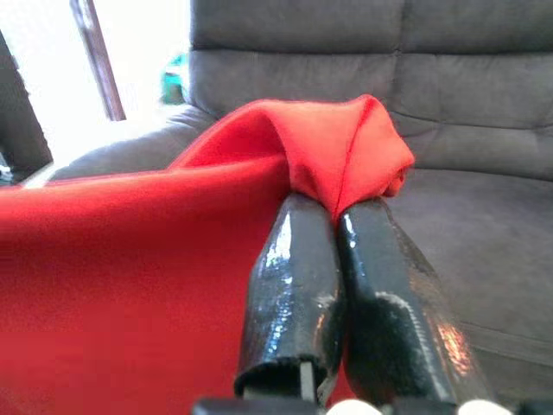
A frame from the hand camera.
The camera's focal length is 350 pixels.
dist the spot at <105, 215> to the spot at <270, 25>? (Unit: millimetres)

1014 millimetres

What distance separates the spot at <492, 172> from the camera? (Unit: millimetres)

901 millimetres

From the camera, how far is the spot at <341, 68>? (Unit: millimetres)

980 millimetres

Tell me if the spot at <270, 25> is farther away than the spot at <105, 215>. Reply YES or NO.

YES

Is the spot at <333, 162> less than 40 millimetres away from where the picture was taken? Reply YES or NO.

NO

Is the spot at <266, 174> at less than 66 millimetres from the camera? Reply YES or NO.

NO

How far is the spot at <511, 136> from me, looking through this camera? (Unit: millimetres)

882 millimetres

